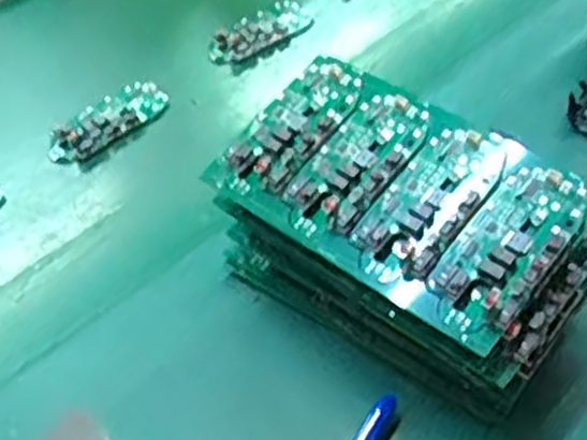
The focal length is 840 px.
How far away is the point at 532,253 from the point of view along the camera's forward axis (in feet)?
1.326

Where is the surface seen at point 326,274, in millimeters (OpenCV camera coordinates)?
(18, 29, 443)

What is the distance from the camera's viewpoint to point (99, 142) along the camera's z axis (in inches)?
24.61

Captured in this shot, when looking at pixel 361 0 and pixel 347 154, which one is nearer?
pixel 347 154

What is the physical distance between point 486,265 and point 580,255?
5.4 cm

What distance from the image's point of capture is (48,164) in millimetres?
627

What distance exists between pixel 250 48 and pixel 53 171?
0.634 ft

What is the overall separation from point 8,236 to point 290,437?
0.253 metres

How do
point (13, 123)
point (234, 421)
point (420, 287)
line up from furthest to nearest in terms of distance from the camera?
point (13, 123) > point (234, 421) > point (420, 287)

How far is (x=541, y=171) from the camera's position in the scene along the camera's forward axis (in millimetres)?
428

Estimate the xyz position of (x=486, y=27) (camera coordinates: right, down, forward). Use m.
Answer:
(0.165, -0.165, 0.715)

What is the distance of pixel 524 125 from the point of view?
2.029ft

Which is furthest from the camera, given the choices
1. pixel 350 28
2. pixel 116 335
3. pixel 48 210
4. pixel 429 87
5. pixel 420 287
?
pixel 350 28

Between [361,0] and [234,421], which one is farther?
[361,0]

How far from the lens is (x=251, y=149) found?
471 millimetres

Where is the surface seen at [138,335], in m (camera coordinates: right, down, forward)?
(-0.092, 0.069, 0.502)

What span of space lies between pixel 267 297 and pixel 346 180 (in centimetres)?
9.8

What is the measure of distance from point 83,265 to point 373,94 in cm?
22.4

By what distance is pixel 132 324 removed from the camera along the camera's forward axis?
1.671ft

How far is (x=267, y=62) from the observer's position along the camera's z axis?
0.695m

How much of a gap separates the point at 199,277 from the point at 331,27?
0.998 feet

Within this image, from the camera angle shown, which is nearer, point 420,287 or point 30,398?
point 420,287

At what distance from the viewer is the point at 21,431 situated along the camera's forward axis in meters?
0.452
